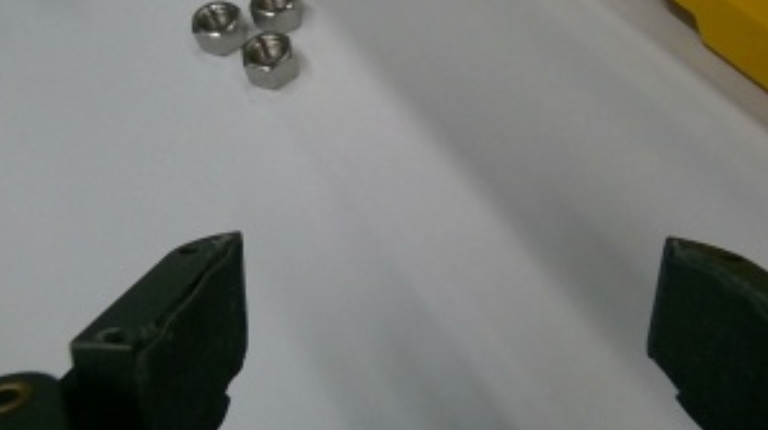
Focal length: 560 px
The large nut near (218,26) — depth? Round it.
It's about 25cm away.

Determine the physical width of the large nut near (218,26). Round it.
Maybe 2cm.

